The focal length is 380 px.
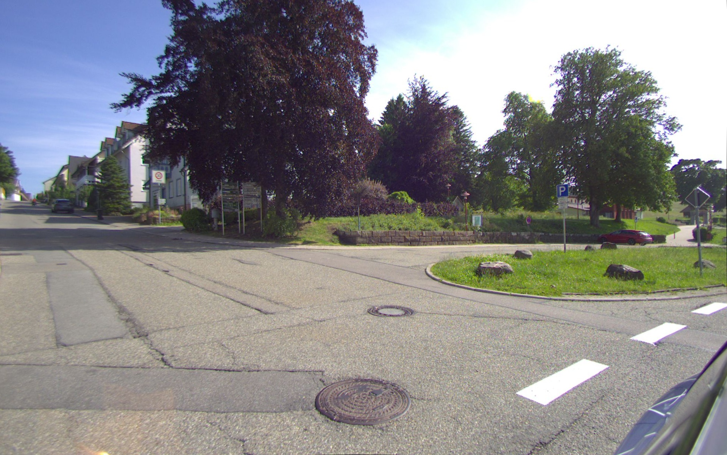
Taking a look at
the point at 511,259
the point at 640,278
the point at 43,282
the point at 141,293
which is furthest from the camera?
the point at 511,259

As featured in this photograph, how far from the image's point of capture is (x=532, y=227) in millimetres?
36409

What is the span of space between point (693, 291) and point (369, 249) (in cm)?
1148

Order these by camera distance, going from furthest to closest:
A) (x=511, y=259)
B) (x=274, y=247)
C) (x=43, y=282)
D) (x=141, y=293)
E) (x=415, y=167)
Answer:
(x=415, y=167) → (x=274, y=247) → (x=511, y=259) → (x=43, y=282) → (x=141, y=293)

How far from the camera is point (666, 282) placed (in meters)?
9.15

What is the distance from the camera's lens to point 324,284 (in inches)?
334

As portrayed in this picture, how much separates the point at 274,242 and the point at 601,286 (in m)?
13.8

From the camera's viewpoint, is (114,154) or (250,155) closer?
(250,155)

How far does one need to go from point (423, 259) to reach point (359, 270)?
3.32 m

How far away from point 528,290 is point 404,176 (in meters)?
56.9

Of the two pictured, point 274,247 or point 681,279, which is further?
point 274,247

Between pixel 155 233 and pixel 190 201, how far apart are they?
7525mm

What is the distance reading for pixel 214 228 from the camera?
66.5ft

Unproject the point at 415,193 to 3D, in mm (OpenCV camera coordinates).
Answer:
(9646, -4799, 63446)

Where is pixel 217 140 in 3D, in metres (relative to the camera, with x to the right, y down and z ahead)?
(-6.45, -3.63, 17.17)

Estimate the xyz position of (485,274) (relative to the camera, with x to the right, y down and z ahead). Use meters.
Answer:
(3.25, 1.26, 9.59)

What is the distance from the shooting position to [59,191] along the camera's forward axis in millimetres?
78785

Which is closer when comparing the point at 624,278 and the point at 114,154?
the point at 624,278

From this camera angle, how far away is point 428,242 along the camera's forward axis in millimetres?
23102

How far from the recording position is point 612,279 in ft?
30.1

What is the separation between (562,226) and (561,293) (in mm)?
36258

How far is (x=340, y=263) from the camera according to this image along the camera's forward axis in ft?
39.4

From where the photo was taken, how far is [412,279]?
962cm
